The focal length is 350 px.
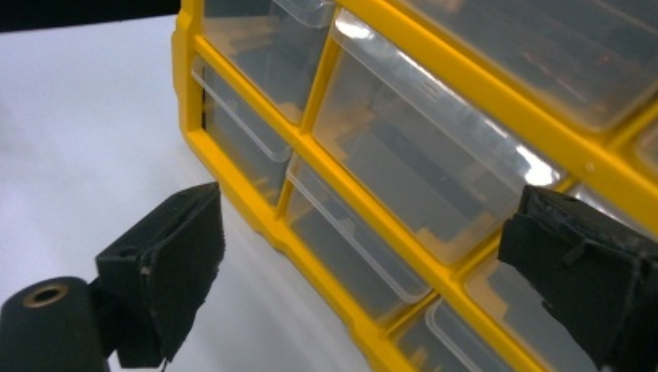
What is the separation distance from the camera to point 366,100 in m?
0.177

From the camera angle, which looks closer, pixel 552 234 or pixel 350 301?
pixel 552 234

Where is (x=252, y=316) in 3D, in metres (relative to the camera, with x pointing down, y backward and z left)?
(0.097, -0.260, 0.057)

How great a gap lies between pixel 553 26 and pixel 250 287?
0.812ft

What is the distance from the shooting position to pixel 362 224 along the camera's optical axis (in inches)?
8.14

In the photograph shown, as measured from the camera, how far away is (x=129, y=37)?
428mm

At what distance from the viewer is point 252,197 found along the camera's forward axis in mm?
298

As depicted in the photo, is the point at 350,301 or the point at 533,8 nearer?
the point at 533,8

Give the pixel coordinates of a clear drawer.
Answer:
[426, 176]

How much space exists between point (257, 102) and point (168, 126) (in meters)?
0.165

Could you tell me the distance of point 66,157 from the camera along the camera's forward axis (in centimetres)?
30.1

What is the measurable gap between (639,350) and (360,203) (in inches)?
5.79

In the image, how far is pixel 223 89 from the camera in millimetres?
259

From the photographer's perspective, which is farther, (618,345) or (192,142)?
(192,142)

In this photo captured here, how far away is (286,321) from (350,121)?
0.530 ft

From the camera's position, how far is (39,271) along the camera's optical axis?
0.789ft

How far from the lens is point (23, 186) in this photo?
0.901 ft

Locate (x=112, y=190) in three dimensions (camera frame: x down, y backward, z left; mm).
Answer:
(4, -293, 182)
